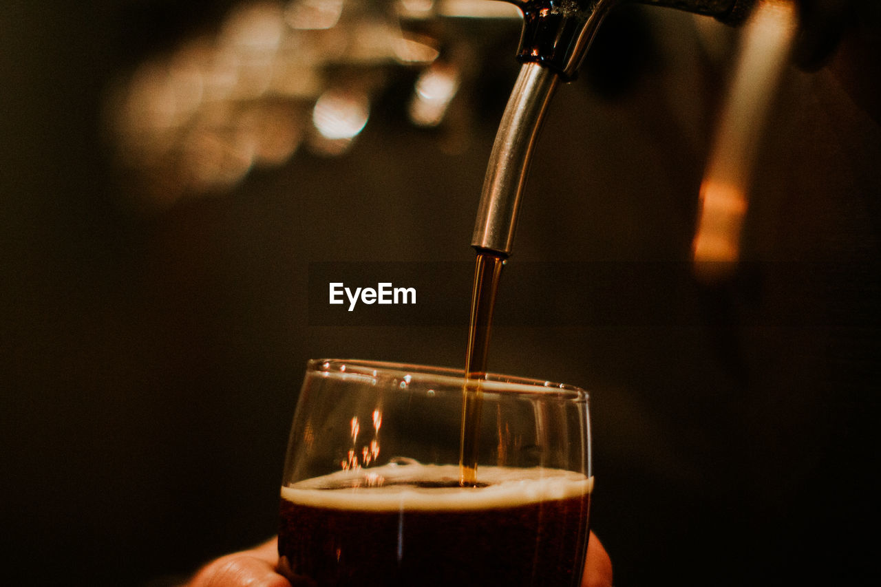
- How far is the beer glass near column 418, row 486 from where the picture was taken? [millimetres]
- 224 millimetres
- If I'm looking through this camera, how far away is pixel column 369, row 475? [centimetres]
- 23 centimetres
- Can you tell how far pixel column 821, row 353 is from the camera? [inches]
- 12 inches
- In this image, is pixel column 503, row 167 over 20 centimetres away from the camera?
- yes
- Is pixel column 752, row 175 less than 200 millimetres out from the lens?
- no
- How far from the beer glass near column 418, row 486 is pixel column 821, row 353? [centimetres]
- 17 centimetres
